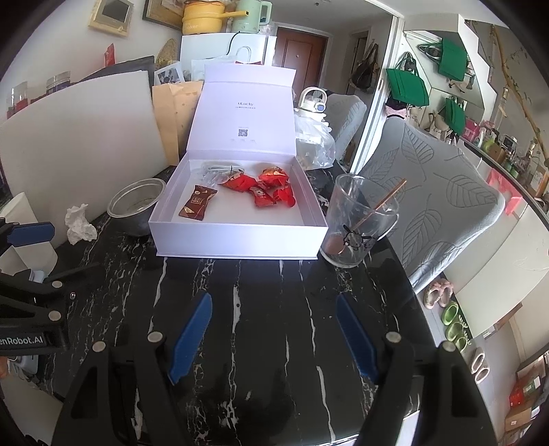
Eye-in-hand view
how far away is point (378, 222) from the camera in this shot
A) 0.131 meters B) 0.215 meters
B) 0.215 meters
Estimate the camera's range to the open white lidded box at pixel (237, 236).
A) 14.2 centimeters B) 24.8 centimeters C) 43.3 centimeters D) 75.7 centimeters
B) 24.8 centimeters
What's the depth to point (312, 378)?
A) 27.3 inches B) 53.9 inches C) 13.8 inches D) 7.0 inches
D) 7.0 inches
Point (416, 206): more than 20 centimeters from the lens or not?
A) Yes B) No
A) Yes
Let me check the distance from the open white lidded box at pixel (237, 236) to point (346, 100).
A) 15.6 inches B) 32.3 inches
B) 32.3 inches
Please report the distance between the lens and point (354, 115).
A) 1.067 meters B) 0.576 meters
B) 0.576 meters
